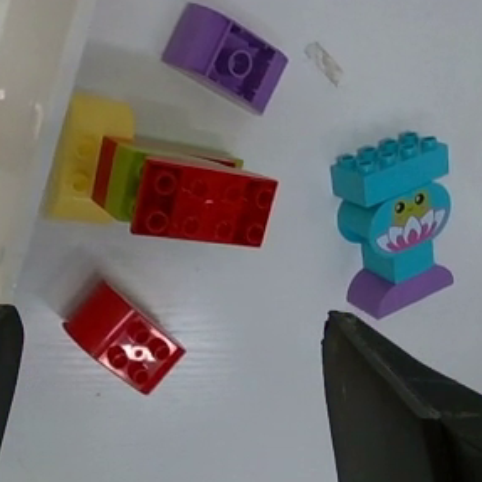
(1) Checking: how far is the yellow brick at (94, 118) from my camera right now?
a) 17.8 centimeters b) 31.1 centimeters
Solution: b
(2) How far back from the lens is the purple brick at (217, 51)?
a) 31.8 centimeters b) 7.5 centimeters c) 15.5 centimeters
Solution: a
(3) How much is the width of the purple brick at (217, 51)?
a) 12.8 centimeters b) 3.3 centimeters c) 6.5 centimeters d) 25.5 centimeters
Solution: b
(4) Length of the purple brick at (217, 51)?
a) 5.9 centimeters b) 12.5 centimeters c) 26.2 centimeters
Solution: a
